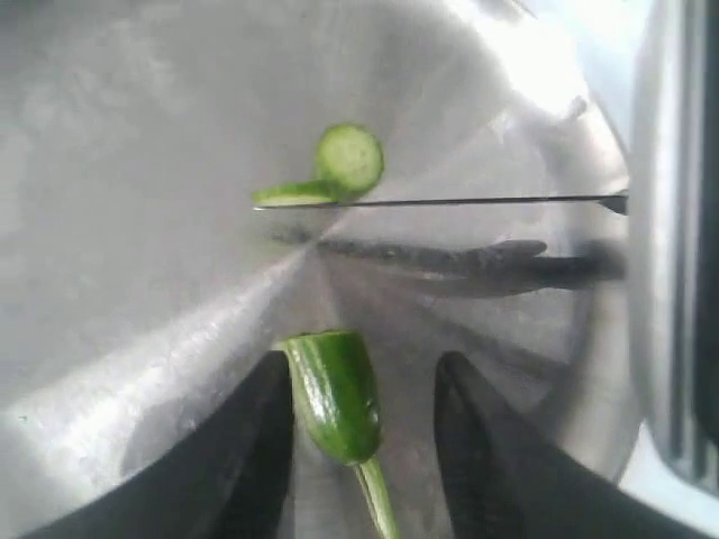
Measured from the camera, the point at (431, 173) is 22 cm away.
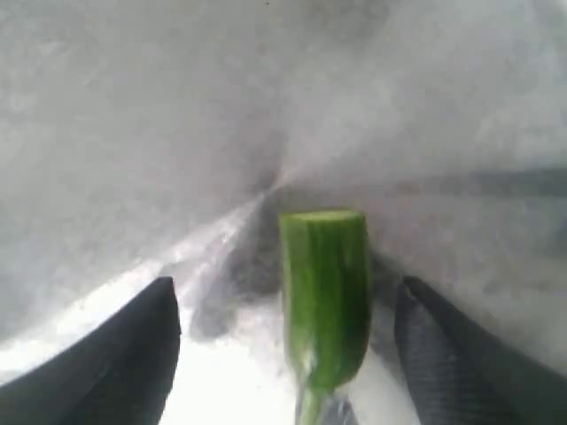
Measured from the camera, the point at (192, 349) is 15 cm away.
